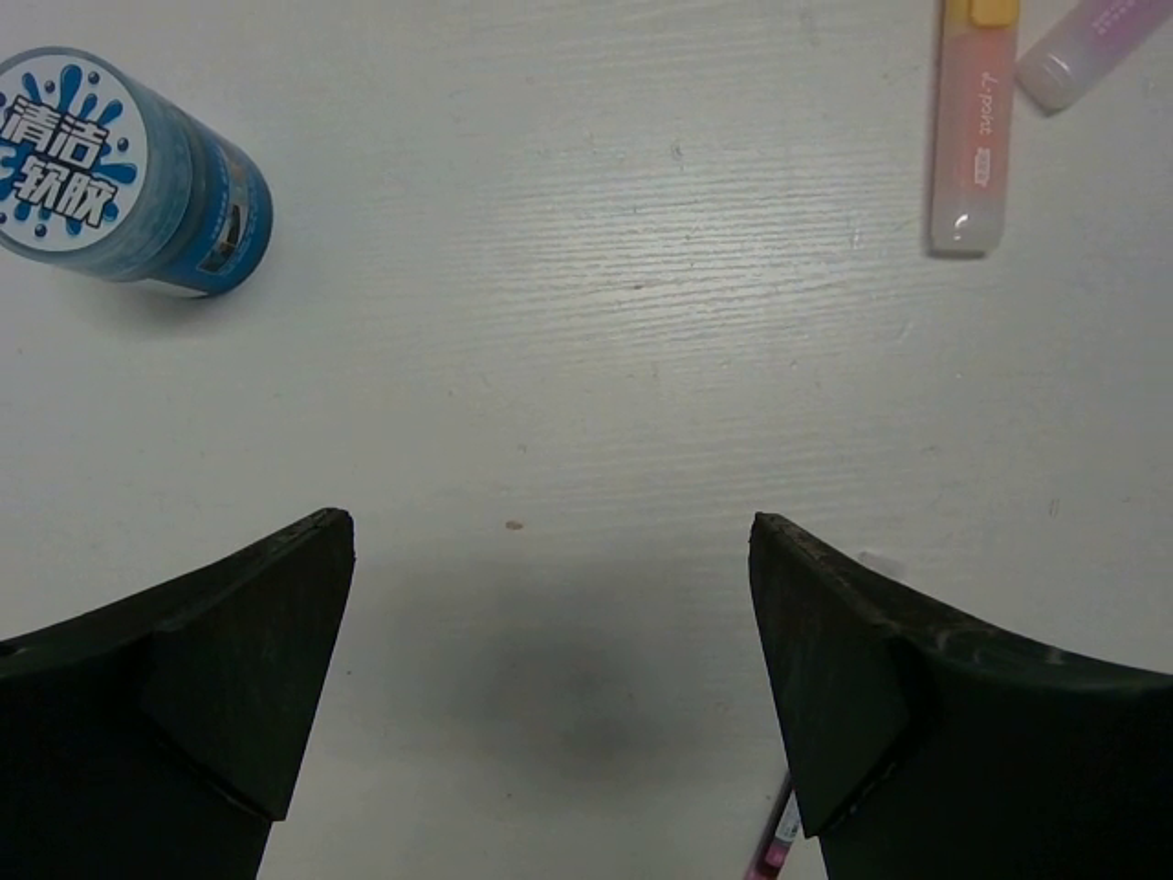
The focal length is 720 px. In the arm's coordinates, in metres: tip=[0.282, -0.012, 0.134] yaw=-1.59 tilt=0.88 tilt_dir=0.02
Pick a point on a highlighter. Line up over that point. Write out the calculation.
Highlighter: at (979, 37)
Going straight down, the gripper lands at: (577, 489)
Error right in the picture: about 0.139 m
Error up in the picture: about 0.156 m
Picture right, in the arm's axes = (cos(yaw), sin(yaw)) = (cos(-1.59), sin(-1.59)) = (-0.019, -1.000)
Picture up, in the arm's axes = (-sin(yaw), cos(yaw)) = (1.000, -0.019)
Move = error right * picture right + error up * picture up = 0.139 * (-0.019, -1.000) + 0.156 * (1.000, -0.019) = (0.153, -0.142) m
Target = tip + move = (0.282, -0.012) + (0.153, -0.142) = (0.435, -0.154) m
Length of the move = sqrt(0.153^2 + (-0.142)^2) = 0.209 m
Lined up already (within 0.02 m)? 0.209 >= 0.02, so no
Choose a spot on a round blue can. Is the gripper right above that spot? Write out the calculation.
Round blue can: at (120, 191)
Going straight down, the gripper lands at: (577, 489)
Error right in the picture: about -0.132 m
Error up in the picture: about 0.092 m
Picture right, in the arm's axes = (cos(yaw), sin(yaw)) = (cos(-1.59), sin(-1.59)) = (-0.019, -1.000)
Picture up, in the arm's axes = (-sin(yaw), cos(yaw)) = (1.000, -0.019)
Move = error right * picture right + error up * picture up = -0.132 * (-0.019, -1.000) + 0.092 * (1.000, -0.019) = (0.095, 0.130) m
Target = tip + move = (0.282, -0.012) + (0.095, 0.130) = (0.377, 0.118) m
Length of the move = sqrt(0.095^2 + 0.130^2) = 0.161 m
Lined up (within 0.02 m)? 0.161 >= 0.02, so no
